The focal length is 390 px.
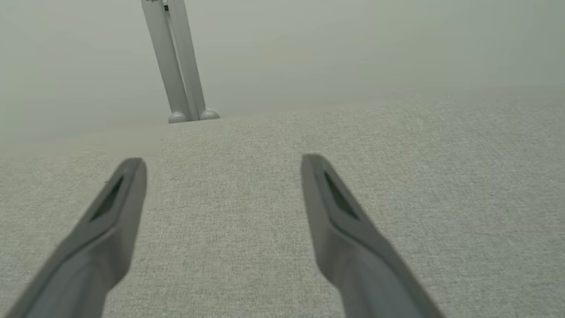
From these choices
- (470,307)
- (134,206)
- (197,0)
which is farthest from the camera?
(197,0)

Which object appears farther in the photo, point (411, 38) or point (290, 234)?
point (411, 38)

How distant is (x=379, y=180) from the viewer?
34.1cm

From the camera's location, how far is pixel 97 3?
0.653m

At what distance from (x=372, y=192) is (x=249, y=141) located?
139mm

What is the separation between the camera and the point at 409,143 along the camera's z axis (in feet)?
1.266

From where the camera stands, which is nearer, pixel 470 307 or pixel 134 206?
pixel 134 206

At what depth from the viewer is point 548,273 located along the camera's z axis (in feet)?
0.859

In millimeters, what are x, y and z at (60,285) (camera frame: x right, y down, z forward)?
(-39, 23, 65)

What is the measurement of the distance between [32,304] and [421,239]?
0.866 feet

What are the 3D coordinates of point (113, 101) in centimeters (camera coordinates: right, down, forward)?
(-34.4, -11.8, 75.9)

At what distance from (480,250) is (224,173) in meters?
0.200

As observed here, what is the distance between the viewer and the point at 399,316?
2.91 inches

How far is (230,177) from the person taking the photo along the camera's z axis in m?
0.356

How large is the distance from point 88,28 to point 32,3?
11.2cm

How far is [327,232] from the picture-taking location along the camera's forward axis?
9.3 cm

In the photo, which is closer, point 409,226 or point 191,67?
point 409,226

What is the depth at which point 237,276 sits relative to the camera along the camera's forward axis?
0.267 metres

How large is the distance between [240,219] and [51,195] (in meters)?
0.196

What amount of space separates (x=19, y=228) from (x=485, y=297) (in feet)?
1.148

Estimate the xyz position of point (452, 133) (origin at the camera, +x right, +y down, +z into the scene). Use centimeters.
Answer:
(15.5, -2.4, 39.6)

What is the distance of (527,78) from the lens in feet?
2.480

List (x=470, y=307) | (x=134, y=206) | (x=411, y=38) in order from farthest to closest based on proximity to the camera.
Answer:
(x=411, y=38)
(x=470, y=307)
(x=134, y=206)
